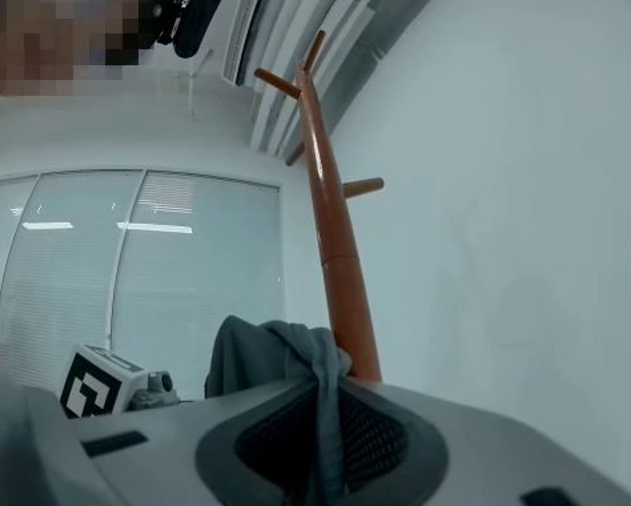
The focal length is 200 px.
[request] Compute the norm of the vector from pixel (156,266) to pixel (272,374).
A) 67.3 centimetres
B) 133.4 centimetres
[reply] B
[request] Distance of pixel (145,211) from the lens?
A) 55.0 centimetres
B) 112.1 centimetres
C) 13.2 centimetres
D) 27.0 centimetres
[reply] B
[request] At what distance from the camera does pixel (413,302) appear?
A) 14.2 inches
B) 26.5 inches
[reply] B
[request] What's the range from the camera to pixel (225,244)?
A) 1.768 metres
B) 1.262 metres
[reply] B
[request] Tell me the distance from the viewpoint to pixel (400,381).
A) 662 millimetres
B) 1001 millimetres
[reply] A
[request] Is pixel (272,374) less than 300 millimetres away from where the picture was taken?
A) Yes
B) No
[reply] A
